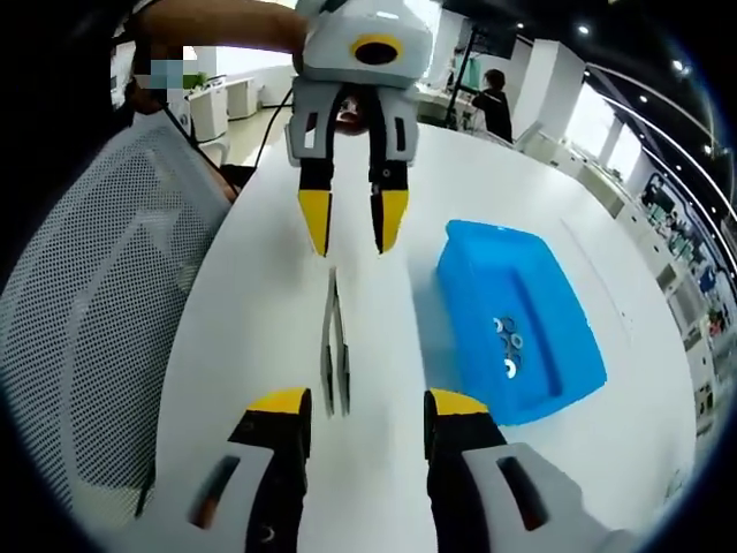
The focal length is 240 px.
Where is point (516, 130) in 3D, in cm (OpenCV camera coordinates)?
(249.4, -256.7, 303.8)

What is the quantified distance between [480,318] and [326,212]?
0.401 feet

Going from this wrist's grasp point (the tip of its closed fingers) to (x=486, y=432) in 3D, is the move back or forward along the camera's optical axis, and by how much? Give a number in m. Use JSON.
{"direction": "back", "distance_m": 0.061}

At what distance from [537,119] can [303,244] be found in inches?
169.70

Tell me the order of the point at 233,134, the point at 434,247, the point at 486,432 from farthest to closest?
the point at 233,134 → the point at 434,247 → the point at 486,432

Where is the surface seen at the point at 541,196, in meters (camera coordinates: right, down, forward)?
(0.393, -0.193, 0.435)

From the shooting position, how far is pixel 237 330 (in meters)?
0.16

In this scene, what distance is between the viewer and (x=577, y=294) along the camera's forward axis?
0.805 ft

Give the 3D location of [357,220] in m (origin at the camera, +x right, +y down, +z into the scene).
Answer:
(-0.015, -0.065, 0.262)

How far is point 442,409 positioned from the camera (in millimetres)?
85

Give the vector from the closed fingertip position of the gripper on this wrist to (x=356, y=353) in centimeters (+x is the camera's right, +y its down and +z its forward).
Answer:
(-1.5, -1.0, 4.2)

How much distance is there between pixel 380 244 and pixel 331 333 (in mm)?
74

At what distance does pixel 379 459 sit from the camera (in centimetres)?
12.1

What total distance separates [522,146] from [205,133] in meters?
3.66

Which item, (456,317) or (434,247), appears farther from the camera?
(434,247)

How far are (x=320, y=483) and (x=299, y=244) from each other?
0.20 meters

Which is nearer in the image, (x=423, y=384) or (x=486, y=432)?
(x=486, y=432)

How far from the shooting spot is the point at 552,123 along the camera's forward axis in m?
2.52

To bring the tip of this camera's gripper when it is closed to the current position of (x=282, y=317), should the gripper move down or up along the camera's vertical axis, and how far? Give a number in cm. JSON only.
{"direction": "up", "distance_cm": 3.3}

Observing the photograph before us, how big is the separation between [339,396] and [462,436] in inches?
3.85

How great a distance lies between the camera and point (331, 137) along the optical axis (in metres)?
0.14

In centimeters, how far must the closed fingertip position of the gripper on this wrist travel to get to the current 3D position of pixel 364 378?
3.2

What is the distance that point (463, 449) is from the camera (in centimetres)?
5.7

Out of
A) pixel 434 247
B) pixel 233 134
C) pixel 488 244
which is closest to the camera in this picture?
pixel 488 244

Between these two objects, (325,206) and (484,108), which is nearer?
(325,206)

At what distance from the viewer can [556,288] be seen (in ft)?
0.60

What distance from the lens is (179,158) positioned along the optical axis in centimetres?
17.5
